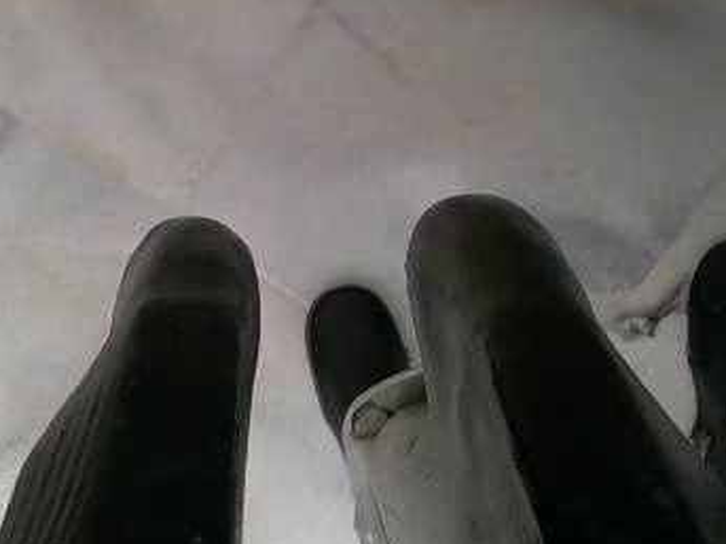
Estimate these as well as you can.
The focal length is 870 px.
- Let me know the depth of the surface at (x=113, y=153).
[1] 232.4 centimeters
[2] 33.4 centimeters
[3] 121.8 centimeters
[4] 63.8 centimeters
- [4]
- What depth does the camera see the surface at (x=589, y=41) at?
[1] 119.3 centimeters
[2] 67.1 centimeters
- [2]
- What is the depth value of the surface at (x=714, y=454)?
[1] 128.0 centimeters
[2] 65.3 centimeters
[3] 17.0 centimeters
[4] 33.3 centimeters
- [2]
